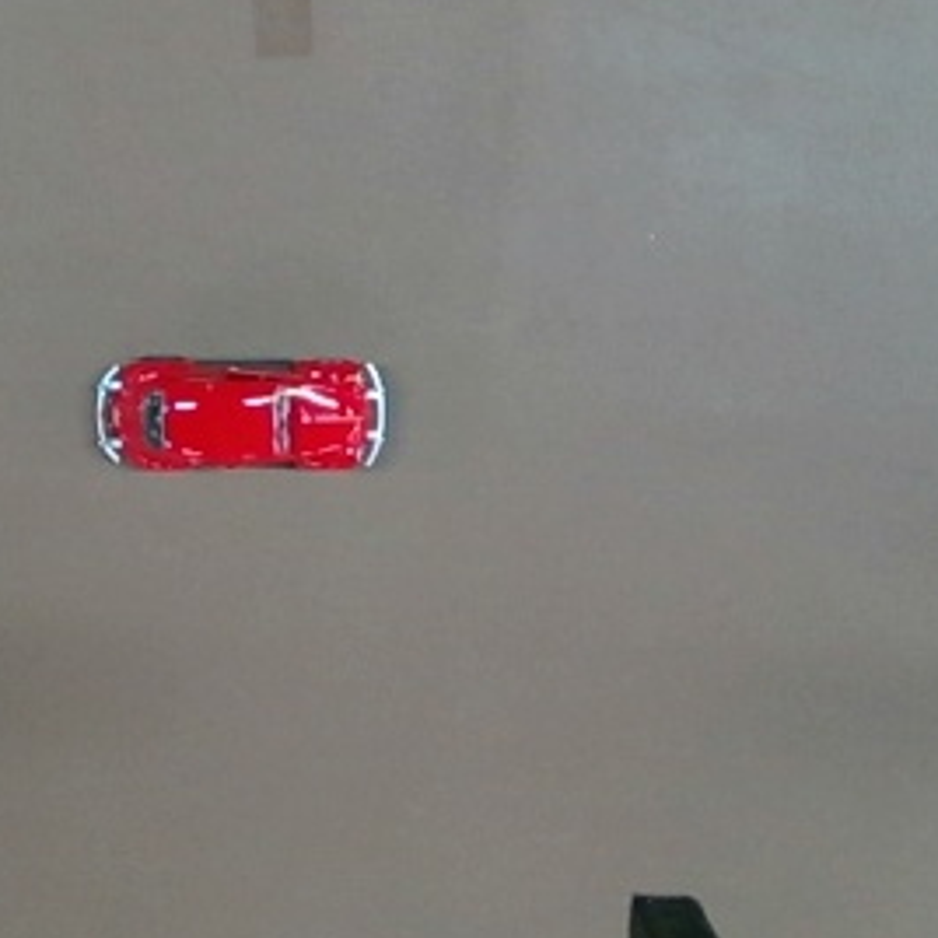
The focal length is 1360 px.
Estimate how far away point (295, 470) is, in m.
0.581
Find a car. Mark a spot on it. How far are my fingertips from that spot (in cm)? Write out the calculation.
Where the fingertips would meet: pixel (237, 927), depth ≈ 16.4 cm
Car: pixel (166, 414), depth ≈ 54.8 cm
Forward = object depth − fingertip depth = 54.8 − 16.4 = 38.4 cm
Right of the fingertips ≈ -5.3 cm
Down from the fingertips ≈ -6.2 cm
Straight-line distance = √(forward² + right² + down²) = √(38.4² + (-5.3)² + (-6.2)²) = 39.3 cm
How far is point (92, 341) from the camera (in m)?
0.569
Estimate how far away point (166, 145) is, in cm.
56.1
